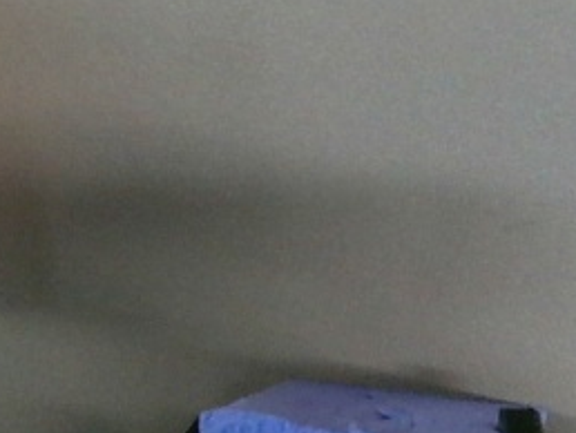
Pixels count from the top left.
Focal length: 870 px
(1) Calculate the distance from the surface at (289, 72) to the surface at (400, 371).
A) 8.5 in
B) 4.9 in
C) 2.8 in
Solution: C
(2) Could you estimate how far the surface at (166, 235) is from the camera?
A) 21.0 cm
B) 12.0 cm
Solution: A
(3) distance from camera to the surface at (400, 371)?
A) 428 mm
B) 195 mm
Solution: B
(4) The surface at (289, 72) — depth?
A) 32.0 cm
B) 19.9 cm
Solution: B
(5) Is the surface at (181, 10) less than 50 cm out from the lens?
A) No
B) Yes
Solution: B
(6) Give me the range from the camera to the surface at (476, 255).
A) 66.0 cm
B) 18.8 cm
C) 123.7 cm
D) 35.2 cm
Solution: B
